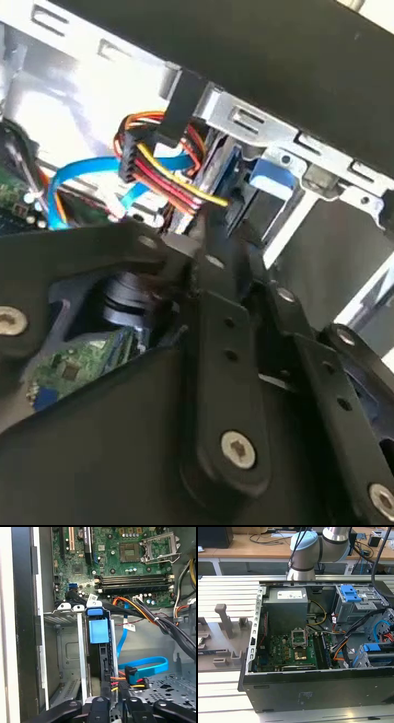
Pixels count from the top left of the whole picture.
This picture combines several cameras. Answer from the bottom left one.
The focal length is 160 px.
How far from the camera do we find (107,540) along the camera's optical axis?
338mm

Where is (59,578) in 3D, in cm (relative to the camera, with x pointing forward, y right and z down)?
(32.2, -7.7, -9.1)

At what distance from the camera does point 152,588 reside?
1.022 ft

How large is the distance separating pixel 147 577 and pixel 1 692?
378 mm

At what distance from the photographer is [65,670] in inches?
13.00

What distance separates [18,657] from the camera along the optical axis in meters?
0.164

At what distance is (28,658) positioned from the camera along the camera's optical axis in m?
0.164

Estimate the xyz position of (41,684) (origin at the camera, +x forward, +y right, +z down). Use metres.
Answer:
(0.168, -0.059, 0.062)

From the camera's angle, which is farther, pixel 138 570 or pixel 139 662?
pixel 138 570

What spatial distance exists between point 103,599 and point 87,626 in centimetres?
15.0

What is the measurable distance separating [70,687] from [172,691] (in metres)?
0.169

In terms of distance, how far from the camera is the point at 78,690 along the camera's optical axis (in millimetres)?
252

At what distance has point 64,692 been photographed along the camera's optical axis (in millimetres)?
249

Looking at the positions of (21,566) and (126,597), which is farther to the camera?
(126,597)

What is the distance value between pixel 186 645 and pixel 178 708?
0.148 m

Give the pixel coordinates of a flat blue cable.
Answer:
[152,670]

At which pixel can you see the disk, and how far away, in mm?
(98, 631), 183 mm

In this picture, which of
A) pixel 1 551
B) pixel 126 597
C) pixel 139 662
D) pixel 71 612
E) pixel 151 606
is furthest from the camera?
pixel 1 551

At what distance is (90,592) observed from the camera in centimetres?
32.8
